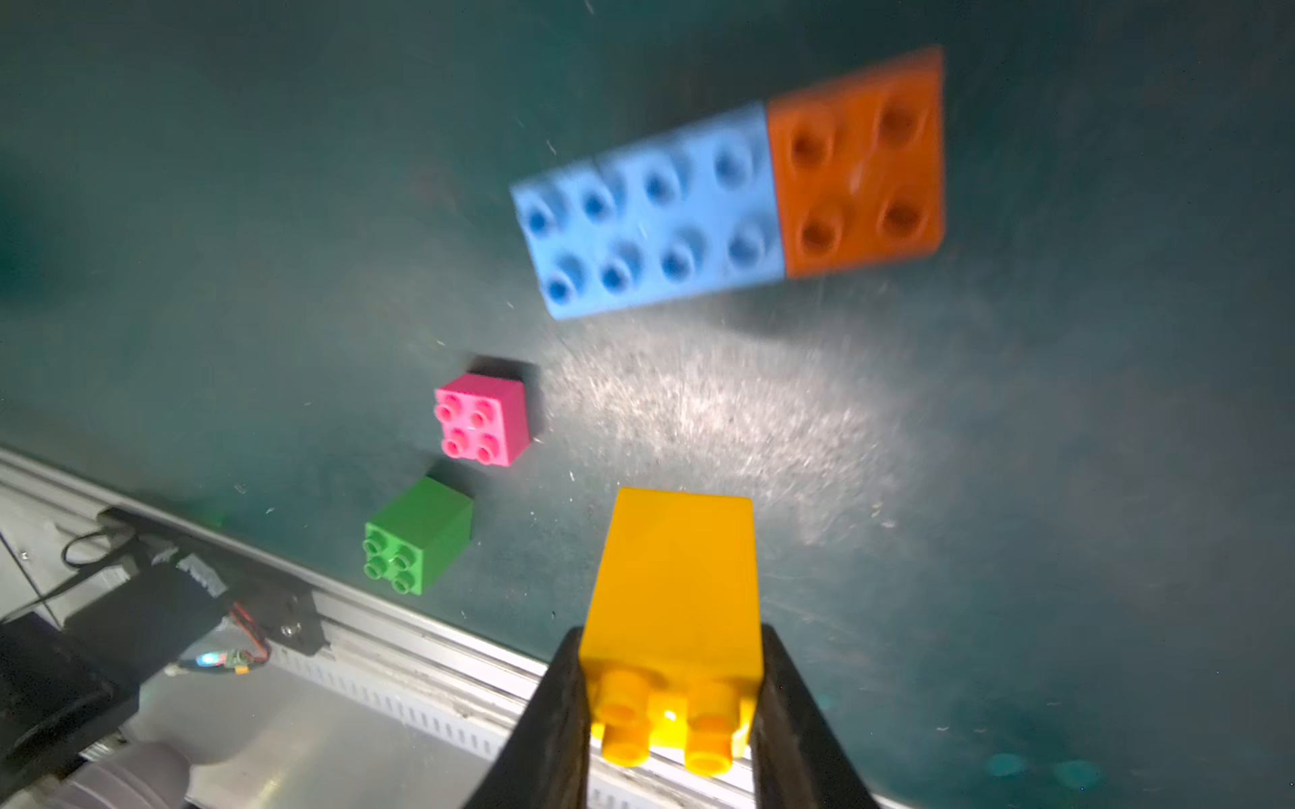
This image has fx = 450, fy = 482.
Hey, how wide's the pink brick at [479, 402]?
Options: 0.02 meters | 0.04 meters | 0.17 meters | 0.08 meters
0.04 meters
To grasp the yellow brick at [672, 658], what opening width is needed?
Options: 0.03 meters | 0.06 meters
0.03 meters
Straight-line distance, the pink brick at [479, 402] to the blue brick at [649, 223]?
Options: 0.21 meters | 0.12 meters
0.12 meters
